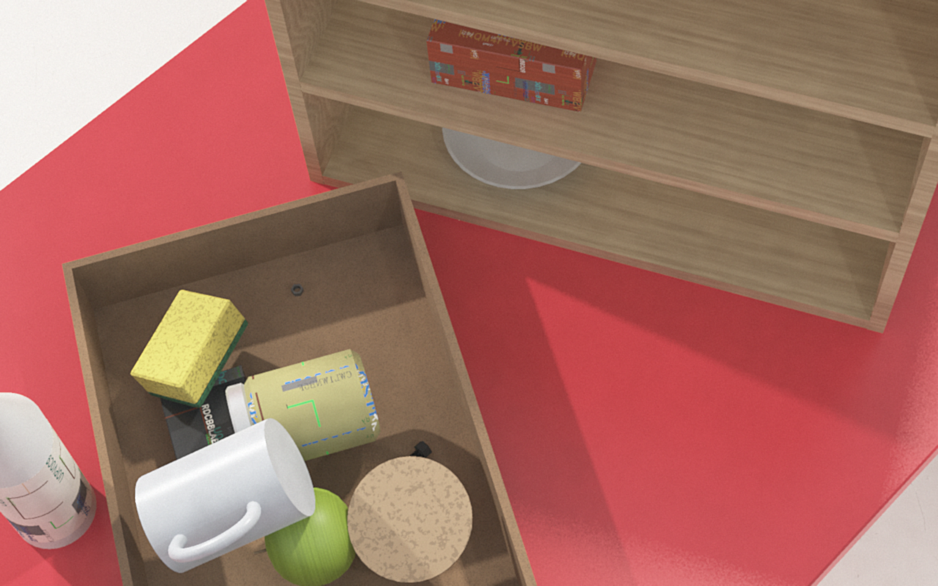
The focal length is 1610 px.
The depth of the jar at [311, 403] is 4.1 feet.
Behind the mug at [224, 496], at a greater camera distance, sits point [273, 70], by 1.2 feet.
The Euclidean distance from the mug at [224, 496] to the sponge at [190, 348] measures 0.6 feet.
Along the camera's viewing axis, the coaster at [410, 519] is 4.1 feet out.
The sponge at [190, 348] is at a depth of 4.3 feet.
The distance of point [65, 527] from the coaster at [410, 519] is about 0.9 feet.
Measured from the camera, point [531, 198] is 4.7 feet away.
